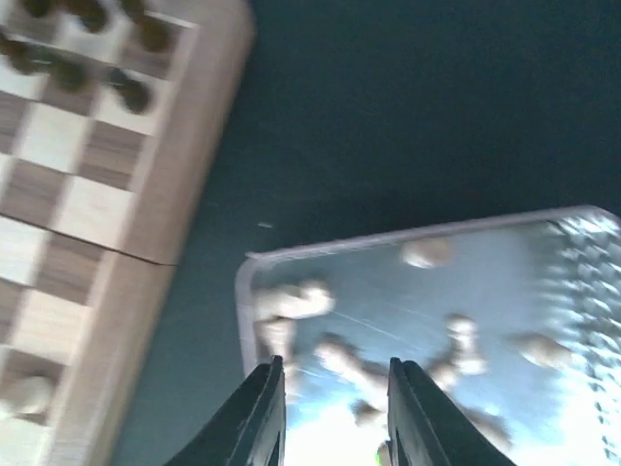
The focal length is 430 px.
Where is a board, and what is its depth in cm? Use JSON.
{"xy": [90, 185], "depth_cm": 20.9}
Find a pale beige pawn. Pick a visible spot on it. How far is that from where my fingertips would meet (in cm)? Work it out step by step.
Where the fingertips would meet: at (336, 386), depth ≈ 9.6 cm
Pale beige pawn: at (29, 395), depth ≈ 20.0 cm
Forward = object depth − fingertip depth = 20.0 − 9.6 = 10.4 cm
Right of the fingertips ≈ -14.2 cm
Down from the fingertips ≈ 4.1 cm
Distance = √(forward² + right² + down²) = √(10.4² + (-14.2)² + 4.1²) = 18.1 cm
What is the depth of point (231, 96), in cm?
23.6
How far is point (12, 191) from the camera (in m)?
0.208
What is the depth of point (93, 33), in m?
0.216
